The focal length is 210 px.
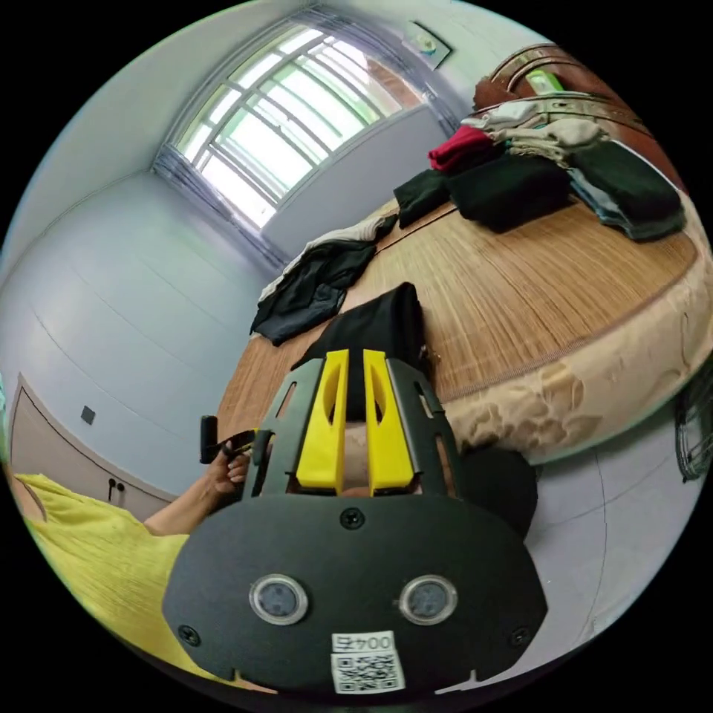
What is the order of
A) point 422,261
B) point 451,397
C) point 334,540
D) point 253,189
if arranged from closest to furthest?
point 334,540
point 451,397
point 422,261
point 253,189

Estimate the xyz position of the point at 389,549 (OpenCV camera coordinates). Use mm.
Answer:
(8, 45, 38)

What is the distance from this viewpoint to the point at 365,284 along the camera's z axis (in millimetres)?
718

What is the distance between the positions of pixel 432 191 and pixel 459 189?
0.33 meters

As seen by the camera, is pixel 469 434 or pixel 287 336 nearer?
pixel 469 434

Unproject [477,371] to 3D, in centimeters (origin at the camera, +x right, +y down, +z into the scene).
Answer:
(18.4, 1.4, 29.0)

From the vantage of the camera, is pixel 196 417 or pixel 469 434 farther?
pixel 196 417

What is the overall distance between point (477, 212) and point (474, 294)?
0.26 m

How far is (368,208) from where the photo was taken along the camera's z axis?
173.2cm

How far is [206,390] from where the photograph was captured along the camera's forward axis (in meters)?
1.46

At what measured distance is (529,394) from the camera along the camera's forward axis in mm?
220

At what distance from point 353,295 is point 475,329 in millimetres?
487

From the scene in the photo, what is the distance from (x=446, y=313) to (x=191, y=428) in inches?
71.71

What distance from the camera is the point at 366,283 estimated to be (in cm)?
71.8

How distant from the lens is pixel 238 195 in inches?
68.40

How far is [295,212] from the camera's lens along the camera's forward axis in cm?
185.5

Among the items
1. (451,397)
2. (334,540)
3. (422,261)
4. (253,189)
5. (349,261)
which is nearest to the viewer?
(334,540)

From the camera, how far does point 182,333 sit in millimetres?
1375

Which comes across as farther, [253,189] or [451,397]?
[253,189]

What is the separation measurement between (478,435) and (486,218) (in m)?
0.52

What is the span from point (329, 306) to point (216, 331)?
1.52 meters

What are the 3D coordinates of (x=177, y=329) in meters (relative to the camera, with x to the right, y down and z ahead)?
(-1.513, -0.280, 1.346)

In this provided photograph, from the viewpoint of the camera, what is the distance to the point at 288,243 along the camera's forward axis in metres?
2.12
